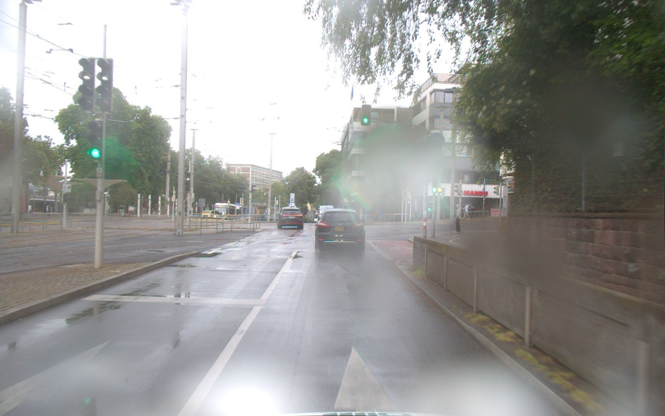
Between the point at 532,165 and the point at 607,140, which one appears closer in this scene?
the point at 607,140

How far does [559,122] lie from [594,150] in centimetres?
185

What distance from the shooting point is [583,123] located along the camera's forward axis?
10273mm

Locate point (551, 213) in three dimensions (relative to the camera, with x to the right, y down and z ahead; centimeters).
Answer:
(436, 17, 1140)

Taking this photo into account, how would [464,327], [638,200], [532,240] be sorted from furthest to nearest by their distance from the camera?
[532,240]
[638,200]
[464,327]

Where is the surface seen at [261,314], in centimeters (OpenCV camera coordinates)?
(-104, 142, 761)

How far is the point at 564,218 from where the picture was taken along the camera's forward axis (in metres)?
10.8

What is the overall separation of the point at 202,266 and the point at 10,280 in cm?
436

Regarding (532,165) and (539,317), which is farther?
(532,165)

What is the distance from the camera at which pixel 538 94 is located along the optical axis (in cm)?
1071

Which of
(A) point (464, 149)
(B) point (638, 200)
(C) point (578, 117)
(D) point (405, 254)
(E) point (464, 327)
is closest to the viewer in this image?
(E) point (464, 327)

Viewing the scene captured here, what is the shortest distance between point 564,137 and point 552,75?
159cm

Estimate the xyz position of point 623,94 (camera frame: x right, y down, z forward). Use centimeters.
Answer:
(461, -169, 903)

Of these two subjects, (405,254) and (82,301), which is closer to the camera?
(82,301)

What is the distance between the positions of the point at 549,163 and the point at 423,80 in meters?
3.78

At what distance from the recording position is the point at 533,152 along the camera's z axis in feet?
41.7

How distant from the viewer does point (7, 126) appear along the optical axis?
211 feet

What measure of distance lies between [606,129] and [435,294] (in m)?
3.89

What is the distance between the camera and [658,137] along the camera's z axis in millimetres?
7858

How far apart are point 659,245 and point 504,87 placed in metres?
4.57

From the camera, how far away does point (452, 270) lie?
32.5 feet

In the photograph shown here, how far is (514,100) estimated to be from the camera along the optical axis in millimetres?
10779

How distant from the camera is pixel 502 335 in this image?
6202mm
